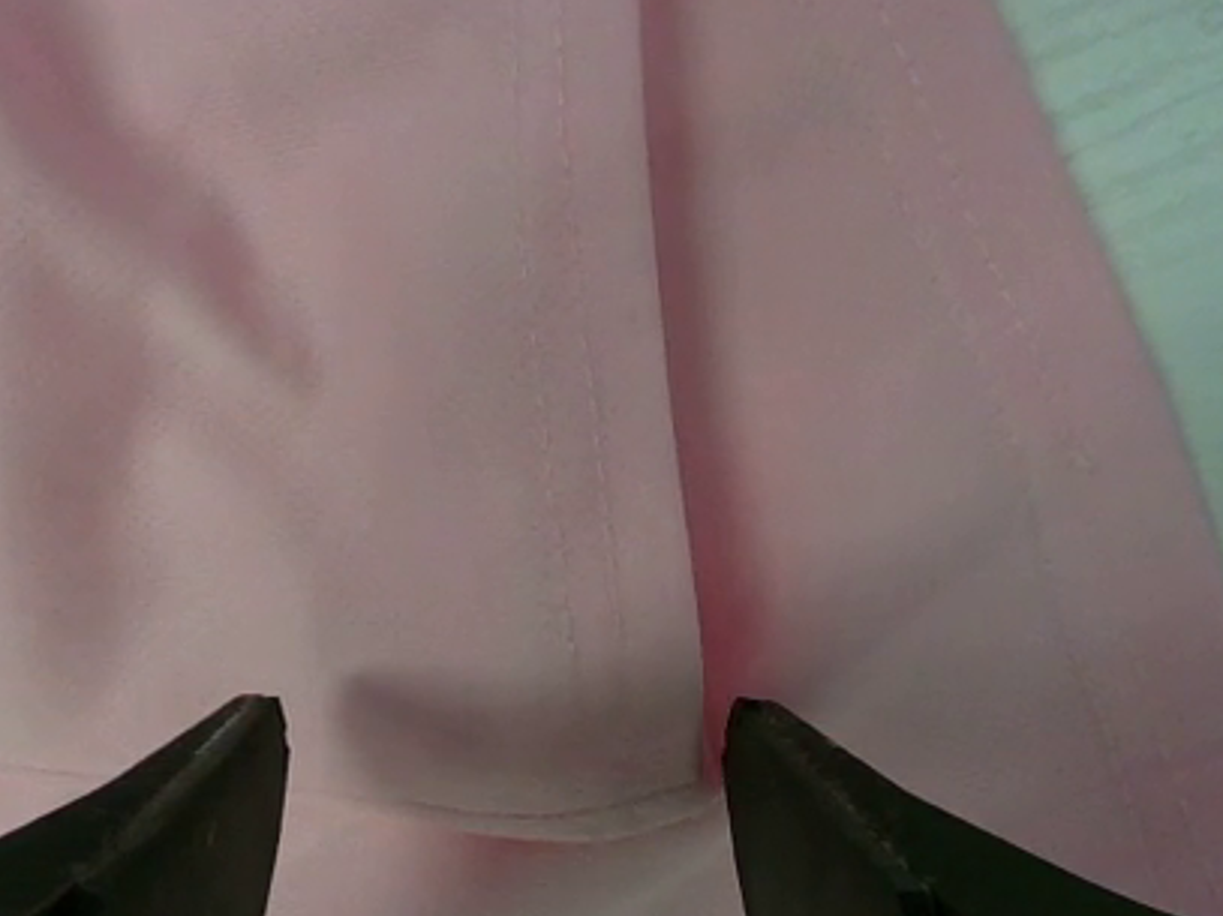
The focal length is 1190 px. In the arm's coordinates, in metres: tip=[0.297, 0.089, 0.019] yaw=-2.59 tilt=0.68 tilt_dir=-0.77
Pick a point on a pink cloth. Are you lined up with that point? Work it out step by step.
Pink cloth: pixel (506, 307)
Spot straight below the gripper: (522, 690)
Error right in the image ≈ -0.003 m
Error up in the image ≈ 0.052 m
Image right, in the arm's axes = (cos(yaw), sin(yaw)) = (cos(-2.59), sin(-2.59)) = (-0.852, -0.524)
Image up, in the arm's axes = (-sin(yaw), cos(yaw)) = (0.524, -0.852)
Move = error right * image right + error up * image up = -0.003 * (-0.852, -0.524) + 0.052 * (0.524, -0.852) = (0.030, -0.043) m
New position = tip + move = (0.297, 0.089) + (0.030, -0.043) = (0.327, 0.046) m
Distance to move = sqrt(0.030^2 + (-0.043)^2) = 0.052 m
Lined up (within 0.02 m)? 0.052 >= 0.02, so no
